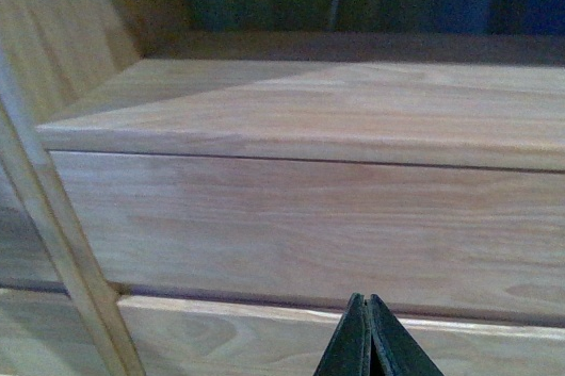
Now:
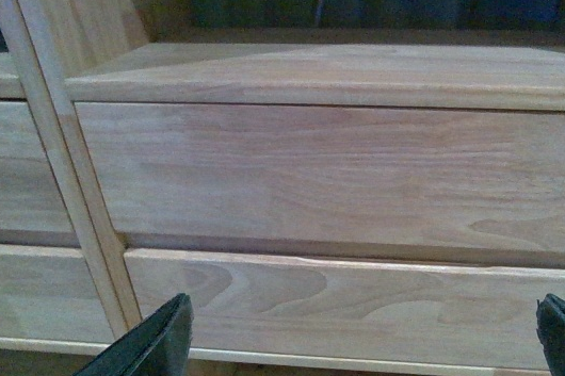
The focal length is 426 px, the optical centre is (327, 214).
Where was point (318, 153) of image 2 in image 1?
[333, 213]
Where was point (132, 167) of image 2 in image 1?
[120, 220]
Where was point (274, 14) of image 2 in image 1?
[283, 12]
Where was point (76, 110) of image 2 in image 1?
[51, 159]
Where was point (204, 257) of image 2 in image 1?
[205, 308]
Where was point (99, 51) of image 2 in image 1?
[79, 83]
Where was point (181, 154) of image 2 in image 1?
[175, 209]
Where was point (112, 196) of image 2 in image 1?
[100, 248]
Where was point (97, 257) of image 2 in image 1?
[88, 305]
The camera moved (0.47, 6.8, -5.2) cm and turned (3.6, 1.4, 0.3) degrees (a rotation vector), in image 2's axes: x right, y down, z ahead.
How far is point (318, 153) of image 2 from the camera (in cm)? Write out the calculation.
Match in image 1: (333, 213)
Lens distortion: small
Corrected for the turn = (333, 213) rotated by (-3.6, -1.4, -0.3) degrees = (323, 240)
Shift in y = 240 - 153 = 87 px
Pixels from centre = 240 - 214 = 26 px
Depth = (focal length * move down - pixels from centre * move ahead) / shift = (426 * 6.8 - 26 * (-5.2)) / 87 = (2896.8 - (-135.2)) / 87 = 3032 / 87 = 34.9 cm
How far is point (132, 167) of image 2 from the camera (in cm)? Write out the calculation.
Match in image 1: (120, 220)
Lens distortion: small
Corrected for the turn = (120, 220) rotated by (-3.6, -1.4, -0.3) degrees = (106, 248)
Shift in y = 248 - 167 = 81 px
Pixels from centre = 248 - 214 = 34 px
Depth = (focal length * move down - pixels from centre * move ahead) / shift = (426 * 6.8 - 34 * (-5.2)) / 81 = (2896.8 - (-176.8)) / 81 = 3073.6 / 81 = 37.9 cm
